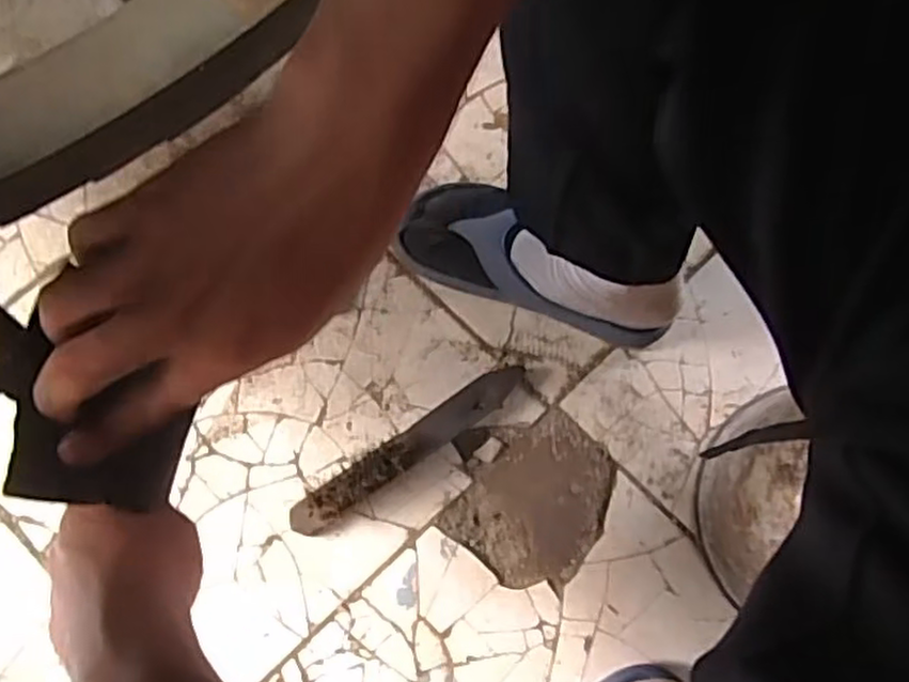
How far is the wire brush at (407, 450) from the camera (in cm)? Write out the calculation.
Edges: (290, 527), (526, 371)
True span across the view ≈ 24.3 cm
Span in pixels = sqrt((526 - 290)^2 + (527 - 371)^2) = 283 px
Focal length ≈ 750 px
Distance from the camera = focal length * true span / span in pixels = 750 * 24.3 / 283 = 64.4 cm
